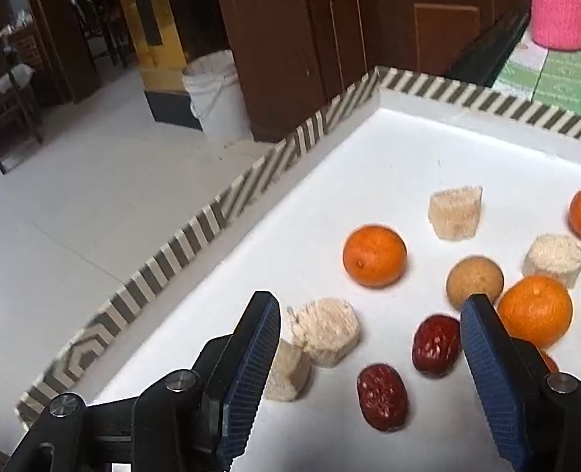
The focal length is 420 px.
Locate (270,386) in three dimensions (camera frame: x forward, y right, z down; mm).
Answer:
(162, -10, 61)

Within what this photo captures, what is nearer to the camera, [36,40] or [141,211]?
[141,211]

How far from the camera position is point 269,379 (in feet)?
0.52

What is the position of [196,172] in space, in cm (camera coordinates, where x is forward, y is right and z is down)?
(177.7, -41.5, -27.1)

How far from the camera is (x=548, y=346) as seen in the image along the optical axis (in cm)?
14.9

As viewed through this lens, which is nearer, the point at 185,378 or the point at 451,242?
the point at 185,378

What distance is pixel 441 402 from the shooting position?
154 millimetres

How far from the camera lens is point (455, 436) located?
0.14 metres

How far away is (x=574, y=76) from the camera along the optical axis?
13.60 inches

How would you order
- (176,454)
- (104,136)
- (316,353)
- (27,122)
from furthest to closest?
1. (27,122)
2. (104,136)
3. (316,353)
4. (176,454)

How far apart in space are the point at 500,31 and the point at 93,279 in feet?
4.85

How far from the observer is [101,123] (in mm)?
2524

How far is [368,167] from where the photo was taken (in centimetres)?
27.0

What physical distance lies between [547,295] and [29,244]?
2078 millimetres

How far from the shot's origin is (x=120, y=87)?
301.7 cm

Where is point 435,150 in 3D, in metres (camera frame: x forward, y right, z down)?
(0.273, 0.101, -0.060)

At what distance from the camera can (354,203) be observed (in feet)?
0.82

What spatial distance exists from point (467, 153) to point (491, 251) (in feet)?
0.30

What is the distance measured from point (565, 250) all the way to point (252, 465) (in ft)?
0.57

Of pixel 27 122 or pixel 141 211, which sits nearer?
pixel 141 211

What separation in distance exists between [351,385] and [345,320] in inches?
1.12

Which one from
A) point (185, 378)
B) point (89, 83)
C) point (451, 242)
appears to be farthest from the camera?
point (89, 83)

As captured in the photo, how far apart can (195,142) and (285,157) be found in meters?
1.84
